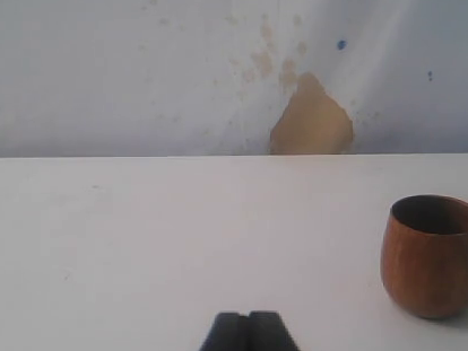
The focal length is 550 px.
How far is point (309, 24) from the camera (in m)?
0.629
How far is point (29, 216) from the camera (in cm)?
58.6
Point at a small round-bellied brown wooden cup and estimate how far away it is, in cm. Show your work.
Pixel: (434, 242)
Endpoints: (432, 195), (432, 317)
Size in the image = 317 − 195 = 122 px
Real size ≈ 9.1 cm
Distance = focal length × real size / size in the image = 550 × 9.1 / 122 = 41.0 cm
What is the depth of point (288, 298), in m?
0.446
